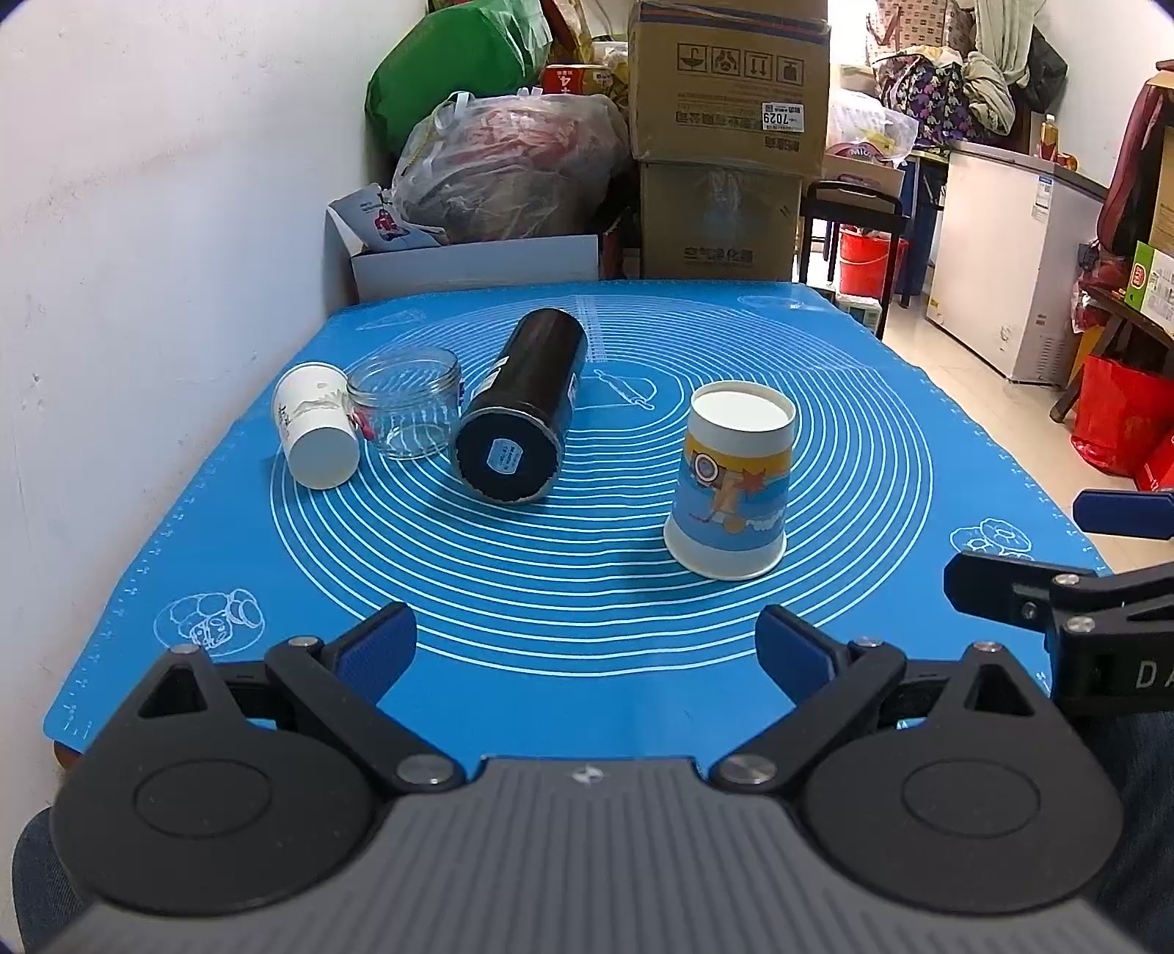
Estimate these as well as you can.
- Edge to edge, how wide is the black tumbler, in cm? Digits only.
= 6.2
- Please, the length of the paper cup at (x=723, y=531), in cm? Digits only.
= 10.5
- Wider than 4 centimetres? I mean the paper cup at (x=723, y=531).
= yes
- Which one is closer to the lens, the plastic bag at (x=503, y=166) or the black tumbler, in this image?
= black tumbler
